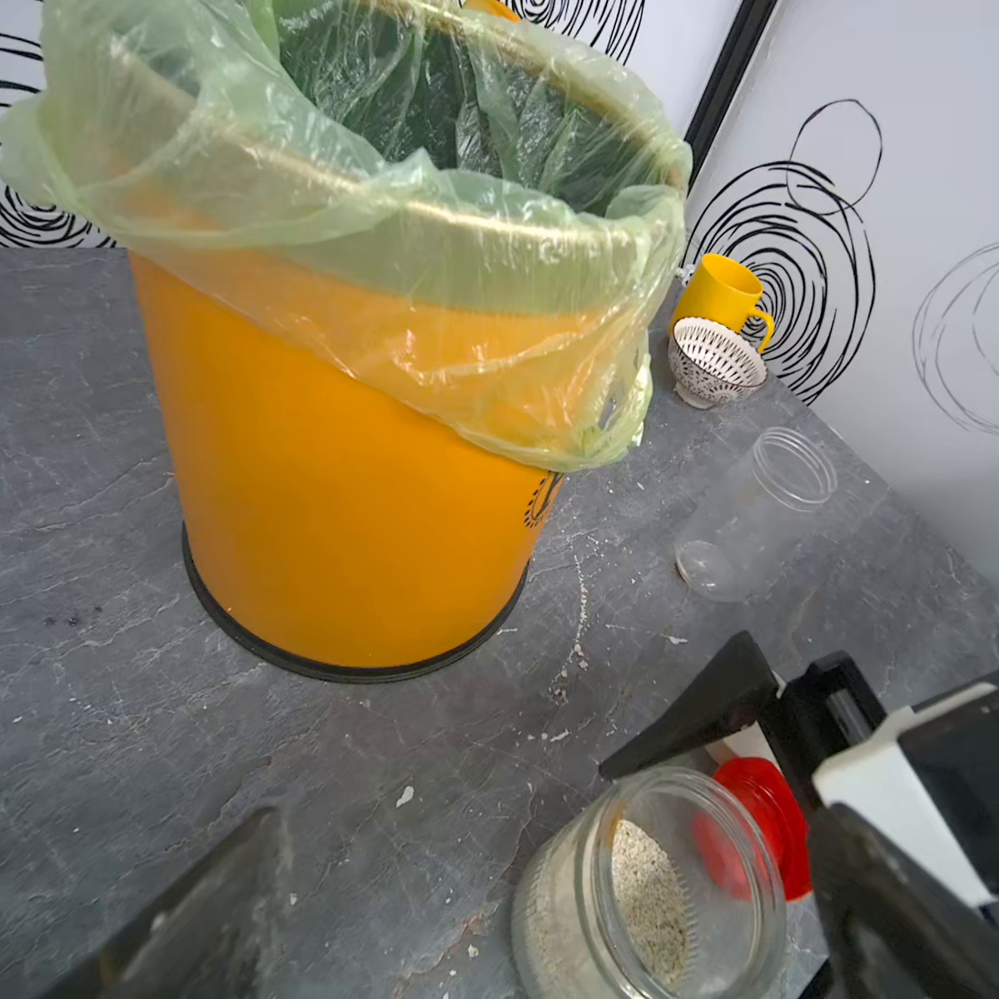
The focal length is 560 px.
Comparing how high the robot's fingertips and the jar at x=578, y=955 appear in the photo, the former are higher.
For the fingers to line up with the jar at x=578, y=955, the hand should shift 1.1 centimeters right.
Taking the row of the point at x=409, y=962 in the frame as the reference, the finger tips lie above it.
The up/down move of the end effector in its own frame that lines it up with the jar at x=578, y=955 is 14.4 centimeters down.
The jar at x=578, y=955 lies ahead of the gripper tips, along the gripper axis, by 5.2 centimeters.
